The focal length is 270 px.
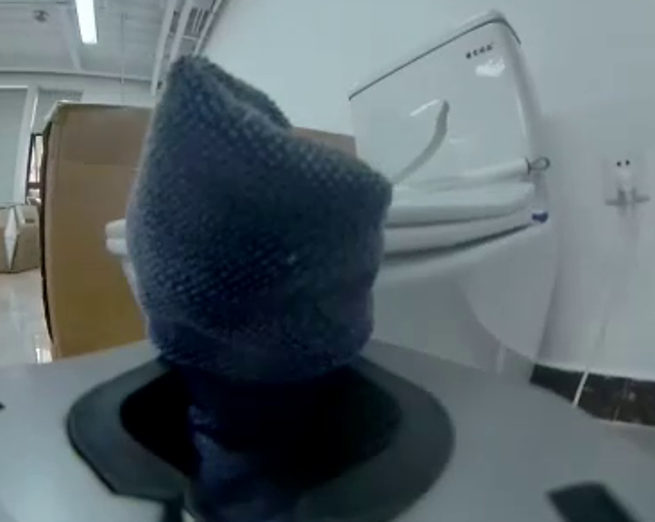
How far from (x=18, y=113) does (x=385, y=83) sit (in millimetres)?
4691

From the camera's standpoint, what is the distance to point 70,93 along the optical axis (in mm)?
2210

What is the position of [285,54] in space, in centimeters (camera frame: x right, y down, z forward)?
(-16.0, -97.0, 103.2)

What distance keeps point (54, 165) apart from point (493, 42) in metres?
0.739

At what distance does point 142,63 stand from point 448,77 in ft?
13.756

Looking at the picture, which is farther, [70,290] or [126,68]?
[126,68]

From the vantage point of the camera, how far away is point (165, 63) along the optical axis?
238.9 cm

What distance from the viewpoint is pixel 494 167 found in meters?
0.329

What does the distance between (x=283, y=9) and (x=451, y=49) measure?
1.168 metres

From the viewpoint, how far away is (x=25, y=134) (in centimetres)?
192.5

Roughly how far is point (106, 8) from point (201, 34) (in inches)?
44.25

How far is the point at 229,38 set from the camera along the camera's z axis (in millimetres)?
1512

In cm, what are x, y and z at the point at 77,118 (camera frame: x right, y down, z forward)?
(-42.3, -22.8, 29.2)

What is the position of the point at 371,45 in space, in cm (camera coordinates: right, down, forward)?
(17.1, -65.1, 68.5)

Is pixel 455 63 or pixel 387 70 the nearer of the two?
pixel 455 63

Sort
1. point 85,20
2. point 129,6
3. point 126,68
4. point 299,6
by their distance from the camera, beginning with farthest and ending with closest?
point 126,68
point 129,6
point 85,20
point 299,6

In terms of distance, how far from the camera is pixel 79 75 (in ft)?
7.176

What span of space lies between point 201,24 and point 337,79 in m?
2.409

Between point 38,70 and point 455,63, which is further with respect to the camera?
point 38,70

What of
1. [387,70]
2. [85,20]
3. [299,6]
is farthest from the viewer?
[85,20]

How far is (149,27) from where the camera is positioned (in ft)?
6.240

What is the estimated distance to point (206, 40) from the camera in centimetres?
200.0

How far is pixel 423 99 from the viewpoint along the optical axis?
411 mm
